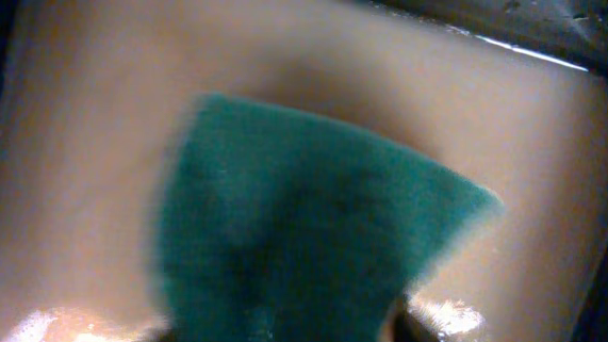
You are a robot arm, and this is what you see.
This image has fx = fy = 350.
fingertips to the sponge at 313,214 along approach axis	1.5 centimeters
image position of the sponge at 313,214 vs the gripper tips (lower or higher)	higher
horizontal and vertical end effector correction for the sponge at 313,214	0.4 centimeters to the right, then 2.3 centimeters up
